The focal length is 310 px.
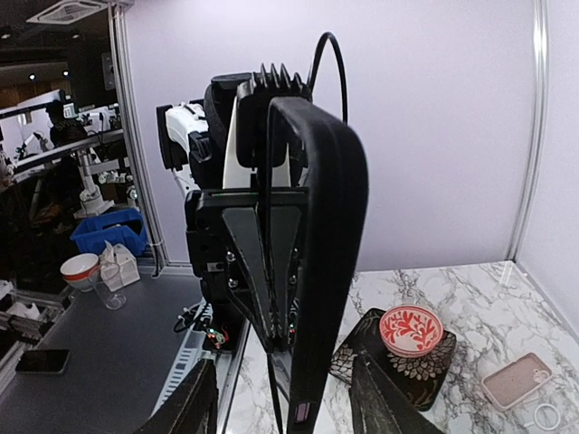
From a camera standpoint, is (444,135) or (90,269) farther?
(90,269)

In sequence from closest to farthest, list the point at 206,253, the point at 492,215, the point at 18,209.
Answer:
1. the point at 206,253
2. the point at 492,215
3. the point at 18,209

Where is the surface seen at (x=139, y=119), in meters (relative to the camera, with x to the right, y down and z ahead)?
(-0.354, -0.236, 0.697)

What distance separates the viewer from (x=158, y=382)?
0.481 m

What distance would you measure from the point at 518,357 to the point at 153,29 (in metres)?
1.048

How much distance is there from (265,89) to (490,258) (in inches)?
35.51

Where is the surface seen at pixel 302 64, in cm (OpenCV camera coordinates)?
(4.4, -32.2, 61.7)

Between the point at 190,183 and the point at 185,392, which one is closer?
the point at 185,392

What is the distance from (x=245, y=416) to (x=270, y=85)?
47.4cm

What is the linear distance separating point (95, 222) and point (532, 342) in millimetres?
1256

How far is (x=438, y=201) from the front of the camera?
2.372 ft

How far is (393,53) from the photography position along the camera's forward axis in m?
0.598

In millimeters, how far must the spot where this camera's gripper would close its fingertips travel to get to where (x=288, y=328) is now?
46

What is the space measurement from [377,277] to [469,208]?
1.011ft

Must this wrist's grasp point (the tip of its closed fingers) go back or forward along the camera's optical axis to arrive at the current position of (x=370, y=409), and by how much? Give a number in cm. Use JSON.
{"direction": "back", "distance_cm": 2.6}

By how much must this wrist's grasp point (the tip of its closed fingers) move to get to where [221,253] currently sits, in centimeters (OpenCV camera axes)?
(-4.4, -2.5, 12.2)

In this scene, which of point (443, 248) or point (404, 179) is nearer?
point (404, 179)

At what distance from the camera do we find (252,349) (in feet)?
1.821

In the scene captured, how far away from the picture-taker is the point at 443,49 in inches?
22.81

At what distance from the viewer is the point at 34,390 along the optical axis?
41.9cm

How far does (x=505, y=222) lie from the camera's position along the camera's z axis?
0.727 metres

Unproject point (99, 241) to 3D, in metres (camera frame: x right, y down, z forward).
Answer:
(-0.546, 0.081, 0.826)

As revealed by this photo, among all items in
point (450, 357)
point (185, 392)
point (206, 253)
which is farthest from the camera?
point (450, 357)

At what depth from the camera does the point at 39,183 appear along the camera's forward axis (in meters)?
2.587

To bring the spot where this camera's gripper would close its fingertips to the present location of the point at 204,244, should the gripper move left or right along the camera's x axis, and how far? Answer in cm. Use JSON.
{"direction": "left", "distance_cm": 5.4}

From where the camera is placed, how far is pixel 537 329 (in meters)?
0.478

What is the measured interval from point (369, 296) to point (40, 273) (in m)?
2.762
